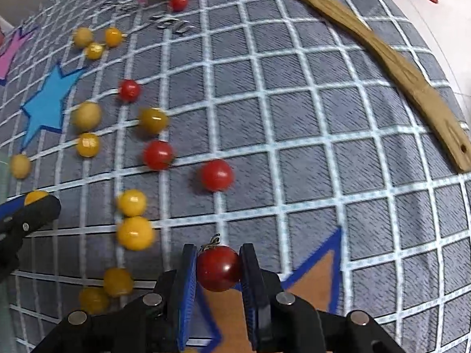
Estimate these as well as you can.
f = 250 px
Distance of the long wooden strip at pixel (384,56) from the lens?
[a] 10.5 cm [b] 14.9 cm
b
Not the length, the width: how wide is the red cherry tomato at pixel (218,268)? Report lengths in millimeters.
22 mm
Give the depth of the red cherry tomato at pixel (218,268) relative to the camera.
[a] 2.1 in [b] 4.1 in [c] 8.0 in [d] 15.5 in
b
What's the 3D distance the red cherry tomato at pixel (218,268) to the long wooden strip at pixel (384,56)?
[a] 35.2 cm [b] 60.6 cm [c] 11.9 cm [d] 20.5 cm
d
